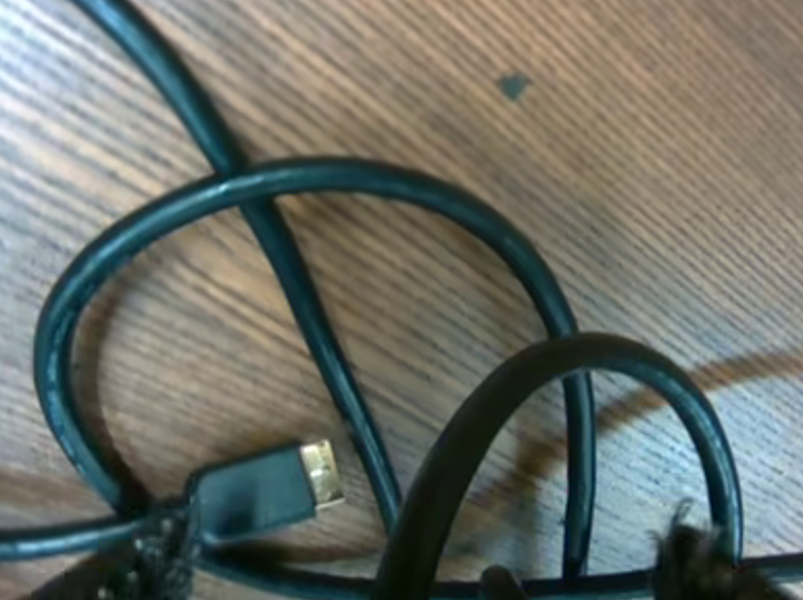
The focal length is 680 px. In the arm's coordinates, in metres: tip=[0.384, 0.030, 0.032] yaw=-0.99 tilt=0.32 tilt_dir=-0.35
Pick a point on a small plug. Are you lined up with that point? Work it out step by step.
Small plug: at (270, 496)
Where the gripper would land: (374, 432)
Gap right in the picture ≈ -0.021 m
Gap up in the picture ≈ -0.009 m
Picture right, in the arm's axes = (cos(yaw), sin(yaw)) = (cos(-0.99), sin(-0.99)) = (0.549, -0.836)
Picture up, in the arm's axes = (-sin(yaw), cos(yaw)) = (0.836, 0.549)
Move = gap right * picture right + gap up * picture up = -0.021 * (0.549, -0.836) + (-0.009) * (0.836, 0.549) = (-0.019, 0.013) m
Goal = tip + move = (0.384, 0.030) + (-0.019, 0.013) = (0.365, 0.043) m
Length of the move = sqrt((-0.019)^2 + 0.013^2) = 0.023 m
Lined up (within 0.02 m)? 0.023 >= 0.02, so no
